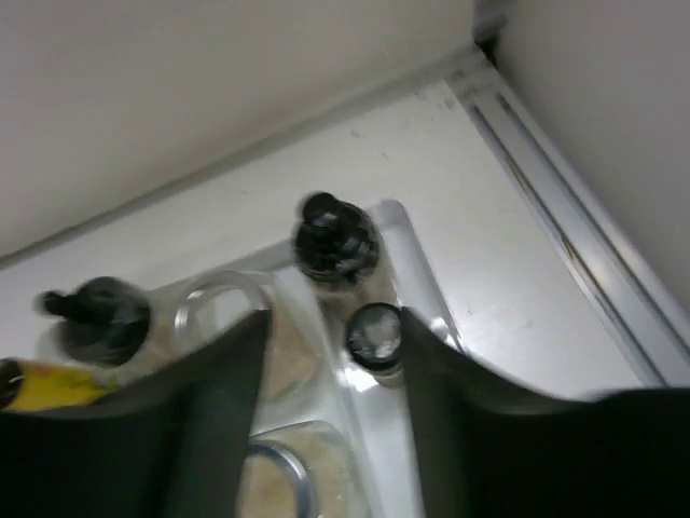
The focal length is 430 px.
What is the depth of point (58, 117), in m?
0.380
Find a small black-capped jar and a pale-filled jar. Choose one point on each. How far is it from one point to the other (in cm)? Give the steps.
Small black-capped jar: at (375, 335), depth ≈ 24.7 cm
Pale-filled jar: at (274, 484), depth ≈ 23.2 cm
Difference across the image ≈ 9.7 cm
Depth difference = 24.7 − 23.2 = 1.5 cm
Distance = √(difference across the image² + depth difference²) = √(9.7² + 1.5²) = 9.8 cm
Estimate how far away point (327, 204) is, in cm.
24.6
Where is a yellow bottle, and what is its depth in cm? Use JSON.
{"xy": [19, 386], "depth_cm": 28.6}
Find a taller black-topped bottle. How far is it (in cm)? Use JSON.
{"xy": [329, 243], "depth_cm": 26.2}
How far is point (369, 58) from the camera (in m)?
0.444
